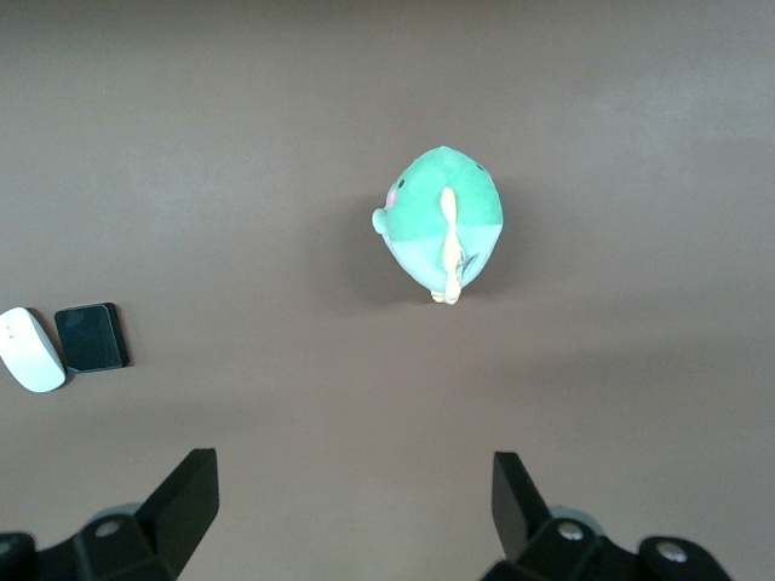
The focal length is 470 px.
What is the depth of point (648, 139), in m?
0.539
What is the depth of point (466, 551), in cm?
63.1
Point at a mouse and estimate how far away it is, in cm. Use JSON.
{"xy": [28, 354], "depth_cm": 58.7}
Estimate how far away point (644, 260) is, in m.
0.561
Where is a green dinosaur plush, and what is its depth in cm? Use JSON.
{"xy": [440, 220], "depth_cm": 38.5}
